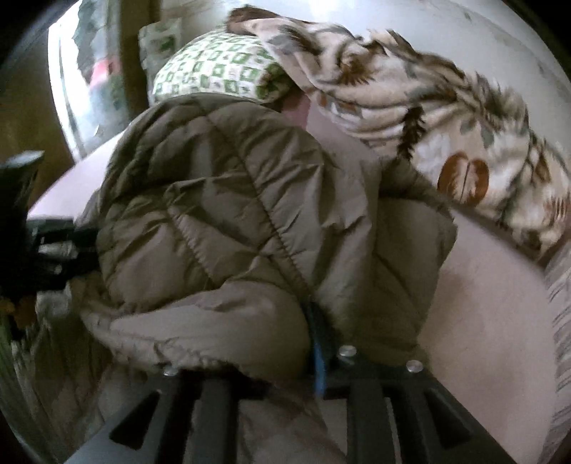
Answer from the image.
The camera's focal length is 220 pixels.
**Question:** Check whether the distance from the camera to the point at column 354, row 377 is below 10 centimeters. True or false?
**Answer:** True.

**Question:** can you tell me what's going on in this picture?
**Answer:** a close-up of a grey-olive garment held up in front of a pale pink bed, with patterned bedding behind it and black gripper parts at the edges.

**Question:** Camera distance of the point at column 436, row 151?
**Answer:** 32.9 centimeters.

**Question:** Estimate the distance between the camera and the blanket at column 446, row 132.
**Answer:** 29.8 centimeters.

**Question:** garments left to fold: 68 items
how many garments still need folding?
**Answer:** 68 items

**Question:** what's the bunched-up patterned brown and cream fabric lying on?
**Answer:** the pale pink bed

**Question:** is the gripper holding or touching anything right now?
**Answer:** yeah, it looks like it's got hold of a grey-olive piece of clothing.

**Question:** Can you estimate how far the point at column 223, row 82 is from the blanket at column 446, row 132?
**Answer:** 49.4 centimeters.

